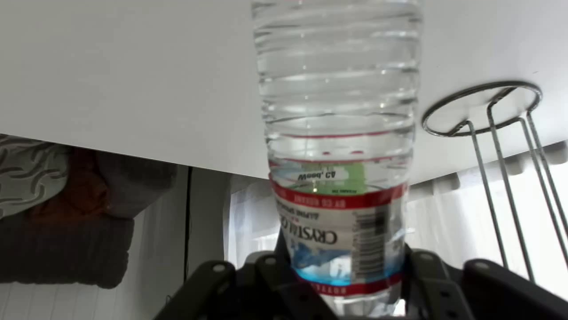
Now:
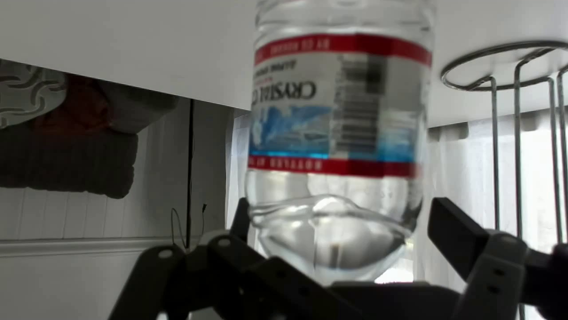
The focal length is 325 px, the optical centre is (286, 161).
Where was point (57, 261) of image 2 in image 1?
out of view
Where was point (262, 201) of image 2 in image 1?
moved
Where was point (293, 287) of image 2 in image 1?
on the gripper
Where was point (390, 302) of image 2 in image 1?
on the gripper
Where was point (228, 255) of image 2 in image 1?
on the gripper
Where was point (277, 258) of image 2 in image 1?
on the gripper
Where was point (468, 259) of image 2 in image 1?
on the gripper
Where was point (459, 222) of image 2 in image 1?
on the gripper
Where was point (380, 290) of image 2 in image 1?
on the gripper
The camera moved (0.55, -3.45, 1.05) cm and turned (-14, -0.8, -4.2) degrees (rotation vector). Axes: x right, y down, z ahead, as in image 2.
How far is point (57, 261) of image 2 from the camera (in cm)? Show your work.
Same point in image 1: out of view, so can't triangulate
Estimated depth ~ 142.9 cm
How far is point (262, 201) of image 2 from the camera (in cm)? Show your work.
Same point in image 1: it moved, so can't triangulate
Estimated depth ~ 13.5 cm
